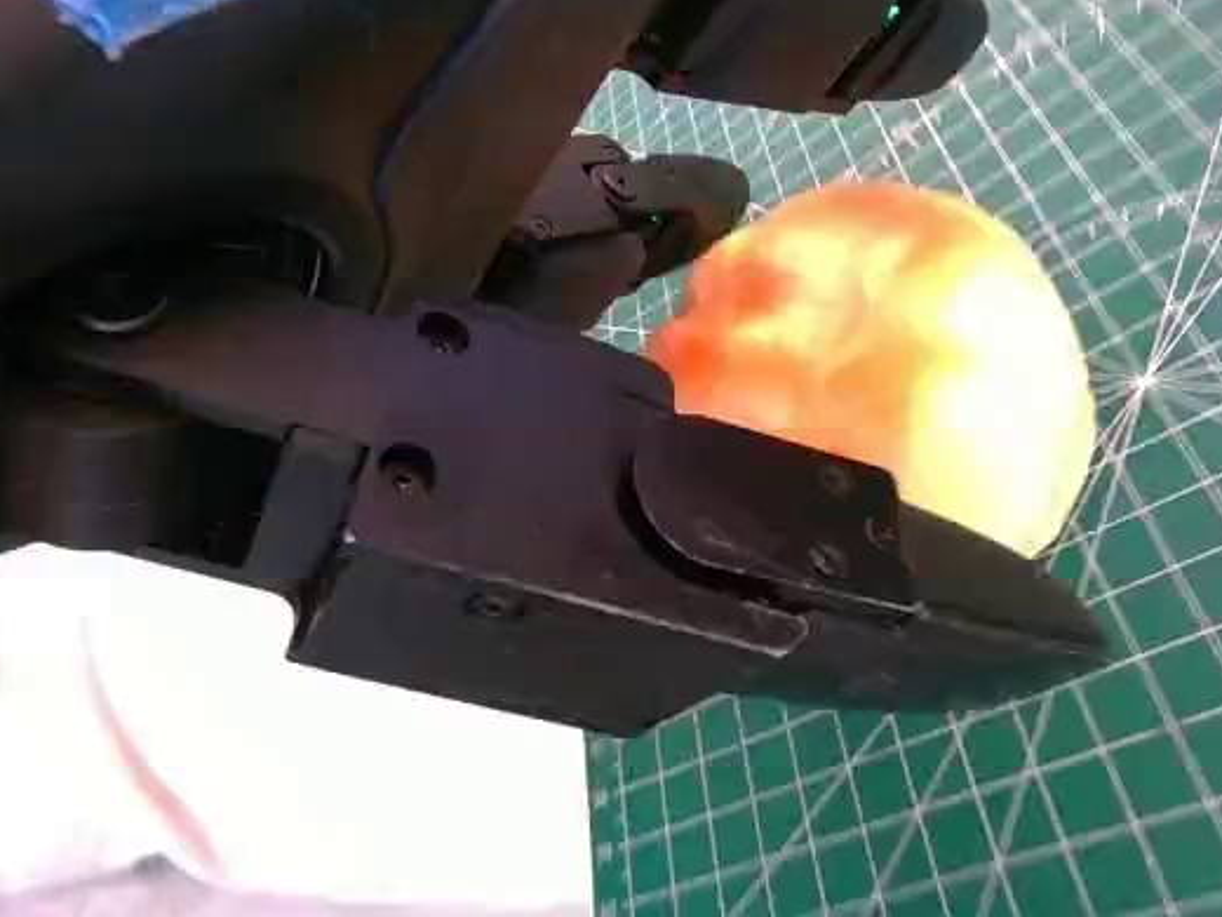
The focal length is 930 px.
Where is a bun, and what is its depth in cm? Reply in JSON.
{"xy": [887, 353], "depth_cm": 12.5}
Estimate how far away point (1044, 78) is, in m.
0.189
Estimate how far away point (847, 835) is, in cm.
14.4
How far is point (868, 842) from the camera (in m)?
0.141
